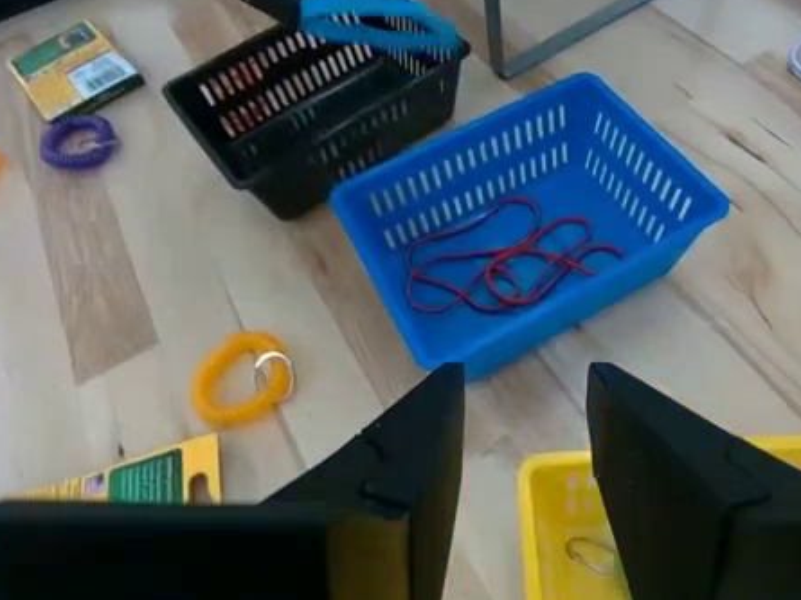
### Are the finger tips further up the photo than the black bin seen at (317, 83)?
No.

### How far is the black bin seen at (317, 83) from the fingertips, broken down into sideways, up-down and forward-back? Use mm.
The black bin seen at (317, 83) is 116 mm to the left, 45 mm up and 327 mm forward.

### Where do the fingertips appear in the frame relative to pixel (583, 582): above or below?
In the frame, the fingertips are above pixel (583, 582).

